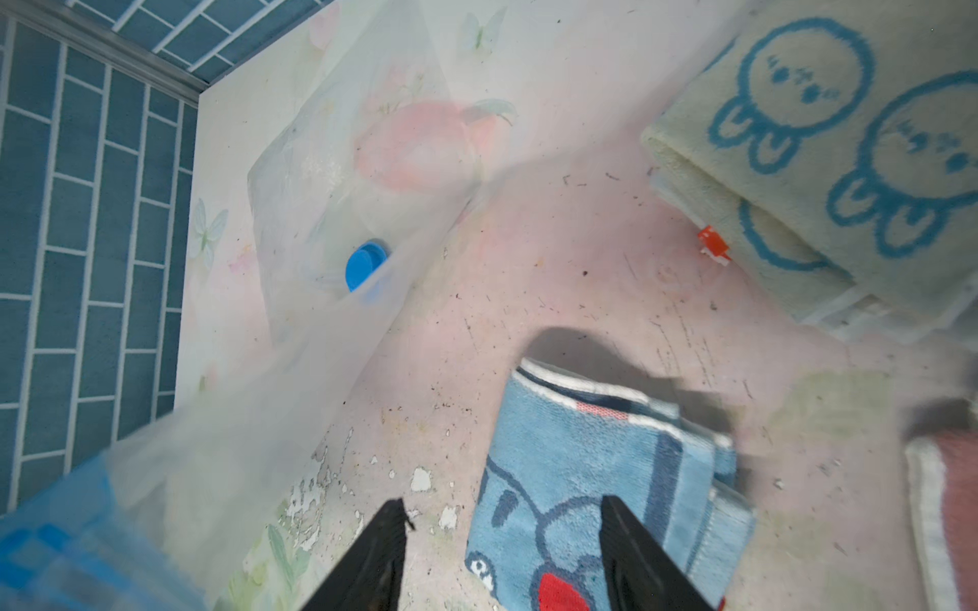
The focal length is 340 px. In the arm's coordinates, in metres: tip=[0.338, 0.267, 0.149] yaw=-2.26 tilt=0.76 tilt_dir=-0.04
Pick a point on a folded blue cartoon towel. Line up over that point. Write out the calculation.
Folded blue cartoon towel: at (597, 476)
Spot straight below the gripper: (594, 439)
Gap right in the image ≈ 0.000 m
Gap up in the image ≈ -0.019 m
Image right, in the arm's axes = (cos(yaw), sin(yaw)) = (cos(-2.26), sin(-2.26)) = (-0.636, -0.772)
Image up, in the arm's axes = (-sin(yaw), cos(yaw)) = (0.772, -0.636)
Move = gap right × image right + gap up × image up = 0.000 × (-0.636, -0.772) + (-0.019) × (0.772, -0.636) = (-0.015, 0.012) m
Goal = tip + move = (0.338, 0.267) + (-0.015, 0.012) = (0.323, 0.279) m
Length of the move = √((-0.015)² + 0.012²) = 0.019 m
Lined up before moving (within 0.02 m)? 0.019 < 0.02, so yes
